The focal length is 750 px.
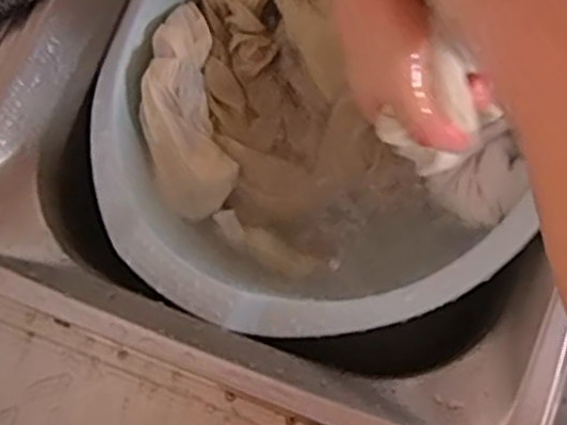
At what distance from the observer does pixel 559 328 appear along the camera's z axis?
428 millimetres

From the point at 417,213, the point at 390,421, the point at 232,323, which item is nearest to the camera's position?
the point at 390,421

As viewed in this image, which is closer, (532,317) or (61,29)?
(532,317)

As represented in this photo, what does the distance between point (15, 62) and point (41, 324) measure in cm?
17.7

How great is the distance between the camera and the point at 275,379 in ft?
1.443

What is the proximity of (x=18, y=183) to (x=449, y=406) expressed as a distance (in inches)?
12.00

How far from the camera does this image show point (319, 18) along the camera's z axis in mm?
577

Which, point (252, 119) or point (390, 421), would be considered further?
point (252, 119)

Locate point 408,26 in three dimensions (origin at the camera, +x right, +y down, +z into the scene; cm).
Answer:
(6.5, -9.7, 38.3)

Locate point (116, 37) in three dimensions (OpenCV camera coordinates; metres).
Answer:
(-0.122, -0.129, 0.557)

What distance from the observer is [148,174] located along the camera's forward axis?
564 millimetres

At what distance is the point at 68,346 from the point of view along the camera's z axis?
0.457m

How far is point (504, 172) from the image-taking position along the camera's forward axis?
54.6 cm

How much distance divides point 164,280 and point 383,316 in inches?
5.79

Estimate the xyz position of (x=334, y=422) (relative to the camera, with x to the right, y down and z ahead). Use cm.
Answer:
(3.0, 12.0, 43.2)

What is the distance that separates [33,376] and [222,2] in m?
0.310

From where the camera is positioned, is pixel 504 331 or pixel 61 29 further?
pixel 61 29

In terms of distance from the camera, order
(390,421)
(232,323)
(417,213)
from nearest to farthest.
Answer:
(390,421)
(232,323)
(417,213)

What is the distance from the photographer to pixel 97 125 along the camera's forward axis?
0.545 metres

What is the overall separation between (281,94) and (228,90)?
0.041 m

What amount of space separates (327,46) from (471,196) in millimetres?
161

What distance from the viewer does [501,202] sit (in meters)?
0.541

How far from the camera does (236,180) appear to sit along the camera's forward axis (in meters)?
0.570
